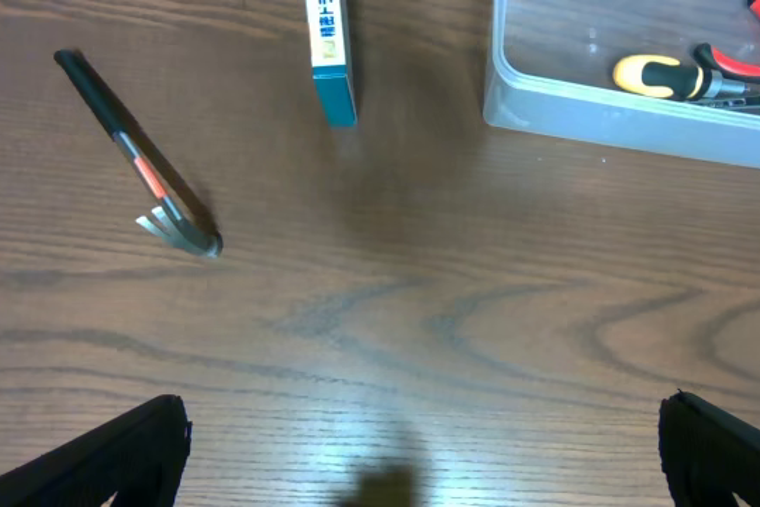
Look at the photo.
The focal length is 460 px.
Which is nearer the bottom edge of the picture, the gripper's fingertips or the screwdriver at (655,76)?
The gripper's fingertips.
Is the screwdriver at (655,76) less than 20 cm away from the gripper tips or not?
No.
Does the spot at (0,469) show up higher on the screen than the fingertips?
No.
